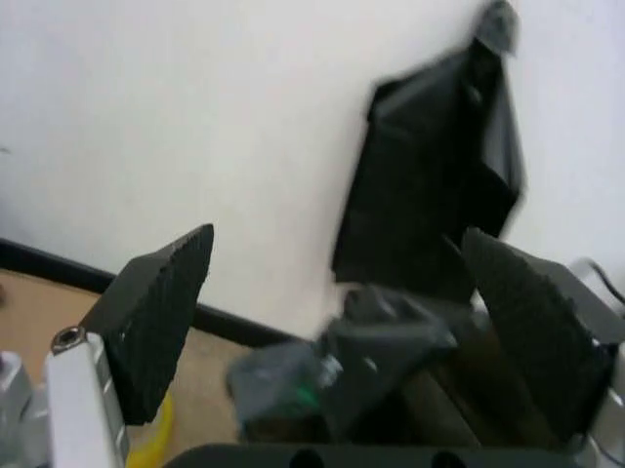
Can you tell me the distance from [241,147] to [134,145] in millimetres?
184

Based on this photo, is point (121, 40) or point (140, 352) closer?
point (140, 352)

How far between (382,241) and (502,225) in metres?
0.20

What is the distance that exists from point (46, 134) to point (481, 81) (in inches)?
28.32

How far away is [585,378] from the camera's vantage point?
7.4cm

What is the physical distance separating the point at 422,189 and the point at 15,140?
0.70 m

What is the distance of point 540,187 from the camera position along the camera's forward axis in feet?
1.94

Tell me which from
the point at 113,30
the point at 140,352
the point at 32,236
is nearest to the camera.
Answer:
the point at 140,352

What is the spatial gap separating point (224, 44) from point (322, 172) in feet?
0.73

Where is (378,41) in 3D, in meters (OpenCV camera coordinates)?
(0.107, -0.234, 0.498)

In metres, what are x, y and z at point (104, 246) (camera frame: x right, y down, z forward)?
(-0.397, 0.012, 0.604)

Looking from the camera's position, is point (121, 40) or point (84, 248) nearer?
point (121, 40)

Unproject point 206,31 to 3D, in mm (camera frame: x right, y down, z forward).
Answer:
(-161, -239, 483)

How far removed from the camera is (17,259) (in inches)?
23.45

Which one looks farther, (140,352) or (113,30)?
(113,30)

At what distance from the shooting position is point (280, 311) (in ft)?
2.20

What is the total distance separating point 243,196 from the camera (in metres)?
0.58

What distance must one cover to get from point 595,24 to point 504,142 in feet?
0.71

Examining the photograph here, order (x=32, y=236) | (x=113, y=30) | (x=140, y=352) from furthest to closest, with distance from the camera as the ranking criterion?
(x=32, y=236) > (x=113, y=30) > (x=140, y=352)

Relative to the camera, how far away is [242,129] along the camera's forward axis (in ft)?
1.76

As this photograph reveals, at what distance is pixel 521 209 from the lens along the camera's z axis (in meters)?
0.61

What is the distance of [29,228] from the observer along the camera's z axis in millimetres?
587

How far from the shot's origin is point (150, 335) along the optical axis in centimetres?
8.1
